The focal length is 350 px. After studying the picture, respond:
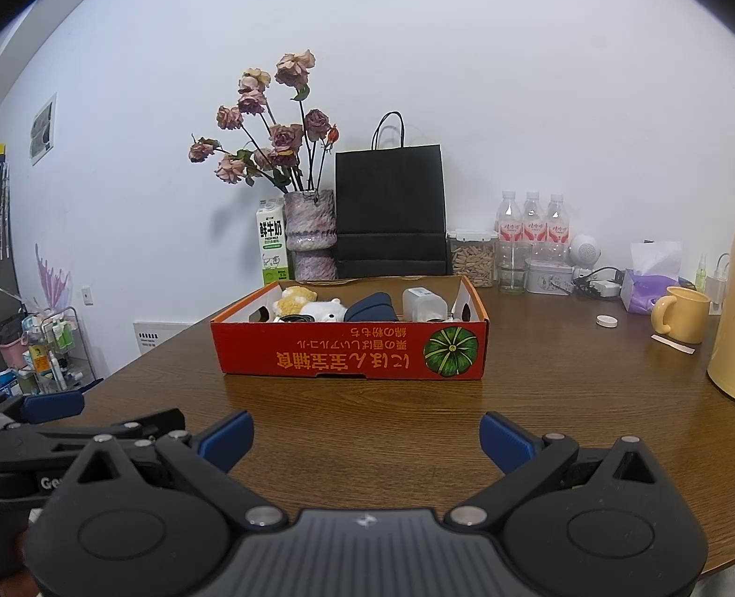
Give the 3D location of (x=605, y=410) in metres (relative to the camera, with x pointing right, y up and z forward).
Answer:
(0.248, -0.110, 0.286)

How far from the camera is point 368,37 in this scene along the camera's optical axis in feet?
2.496

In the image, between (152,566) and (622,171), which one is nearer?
(152,566)

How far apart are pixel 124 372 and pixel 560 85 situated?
3.713 feet

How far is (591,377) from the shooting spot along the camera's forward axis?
0.352m

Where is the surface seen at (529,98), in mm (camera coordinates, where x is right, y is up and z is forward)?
(407, 521, 714)

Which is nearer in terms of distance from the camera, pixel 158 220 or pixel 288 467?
pixel 288 467

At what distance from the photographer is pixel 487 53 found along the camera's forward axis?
70.3 centimetres

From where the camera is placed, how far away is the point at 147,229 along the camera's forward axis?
111.8 centimetres

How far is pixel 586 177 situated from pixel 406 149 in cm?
47.2

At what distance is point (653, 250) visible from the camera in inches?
21.66

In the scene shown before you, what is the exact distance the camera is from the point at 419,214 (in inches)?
30.14

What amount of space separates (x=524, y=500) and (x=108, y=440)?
0.101 metres

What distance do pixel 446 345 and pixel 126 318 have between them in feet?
4.820

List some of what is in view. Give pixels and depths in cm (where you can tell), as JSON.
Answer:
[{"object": "small white cap", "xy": [606, 321], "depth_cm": 50.3}, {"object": "yellow mug", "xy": [681, 314]}]

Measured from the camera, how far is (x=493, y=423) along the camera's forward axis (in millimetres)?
116

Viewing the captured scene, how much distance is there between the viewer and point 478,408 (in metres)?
0.323
